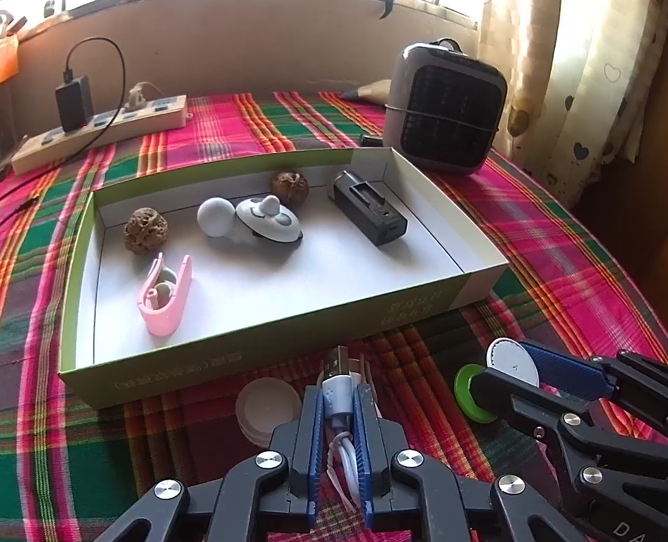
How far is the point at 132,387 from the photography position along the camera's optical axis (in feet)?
0.378

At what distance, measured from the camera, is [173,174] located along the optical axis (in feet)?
0.668

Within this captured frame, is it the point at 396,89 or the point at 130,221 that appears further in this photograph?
the point at 396,89

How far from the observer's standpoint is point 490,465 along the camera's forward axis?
0.417ft

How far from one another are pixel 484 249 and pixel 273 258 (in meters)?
0.135

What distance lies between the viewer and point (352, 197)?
0.232m

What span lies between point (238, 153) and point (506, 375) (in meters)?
0.289

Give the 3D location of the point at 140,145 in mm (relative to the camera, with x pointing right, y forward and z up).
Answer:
(-213, 304, 146)

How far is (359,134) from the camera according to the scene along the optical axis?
38.0cm

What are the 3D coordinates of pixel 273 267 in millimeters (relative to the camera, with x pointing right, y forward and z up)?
(-36, 196, 2)

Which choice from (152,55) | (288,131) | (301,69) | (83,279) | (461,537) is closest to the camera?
(461,537)

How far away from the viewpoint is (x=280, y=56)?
0.494 meters

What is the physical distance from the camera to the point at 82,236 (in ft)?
0.499

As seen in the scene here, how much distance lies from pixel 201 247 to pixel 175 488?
0.532ft

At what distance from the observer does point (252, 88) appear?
519 mm

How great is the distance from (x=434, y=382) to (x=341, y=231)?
120 mm

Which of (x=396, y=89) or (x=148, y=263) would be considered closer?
(x=148, y=263)

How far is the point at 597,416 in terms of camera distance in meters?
0.151

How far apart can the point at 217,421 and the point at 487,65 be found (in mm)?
362

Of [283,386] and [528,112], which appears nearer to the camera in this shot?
[283,386]

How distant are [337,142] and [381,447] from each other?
0.330m

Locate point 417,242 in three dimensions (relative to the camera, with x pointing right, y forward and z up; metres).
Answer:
(0.061, 0.235, 0.022)

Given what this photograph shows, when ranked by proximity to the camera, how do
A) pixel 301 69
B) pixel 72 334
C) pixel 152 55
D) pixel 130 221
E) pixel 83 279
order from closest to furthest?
1. pixel 72 334
2. pixel 83 279
3. pixel 130 221
4. pixel 152 55
5. pixel 301 69
